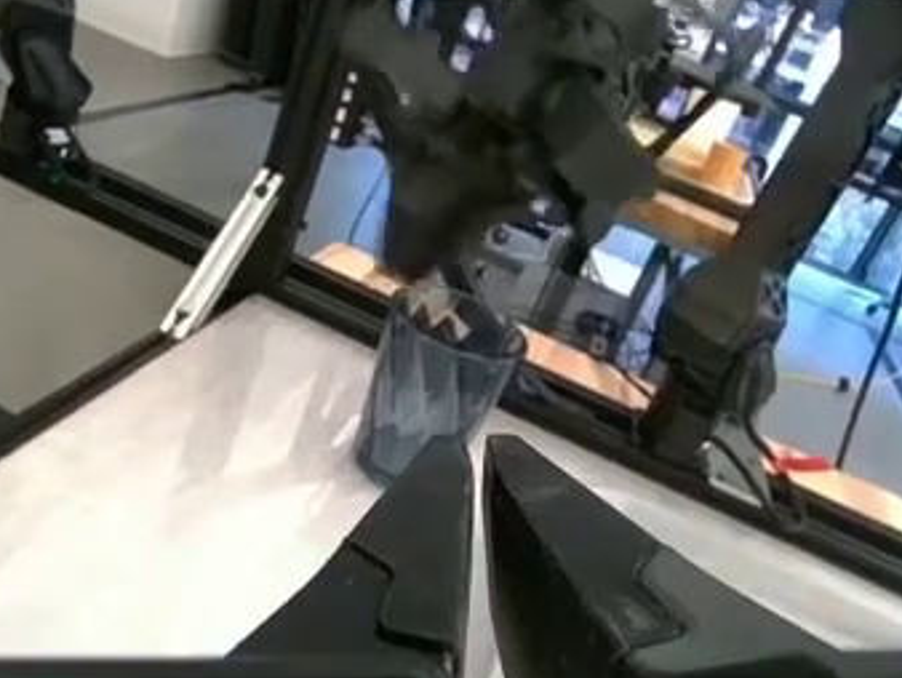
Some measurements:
Report the depth value at the cup. Measure in cm. Answer in a sentence. It's 51.9 centimeters away.
Quick one: is the cup under 3 centimeters wide? Reply YES or NO. NO
The cup — real length (cm)? Tell me briefly. Roughly 13.4 centimeters.
